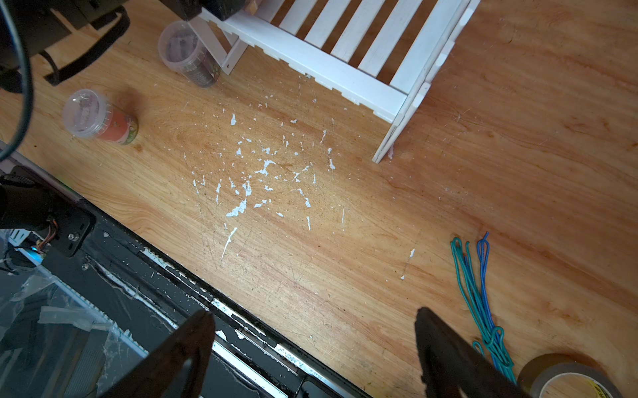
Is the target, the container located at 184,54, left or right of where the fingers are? Going by the photo, left.
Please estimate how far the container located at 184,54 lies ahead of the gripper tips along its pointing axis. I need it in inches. About 12.4 inches.
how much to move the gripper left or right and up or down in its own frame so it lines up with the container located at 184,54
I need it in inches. Go 7.5 inches left and 4.4 inches up.
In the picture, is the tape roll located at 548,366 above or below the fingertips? The tape roll located at 548,366 appears below the fingertips in the picture.
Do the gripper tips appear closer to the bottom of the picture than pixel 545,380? No.
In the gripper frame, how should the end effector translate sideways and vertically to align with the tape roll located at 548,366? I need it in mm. You'd move 272 millimetres right and 194 millimetres down.
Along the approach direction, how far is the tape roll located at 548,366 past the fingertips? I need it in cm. Still 8.7 centimetres.
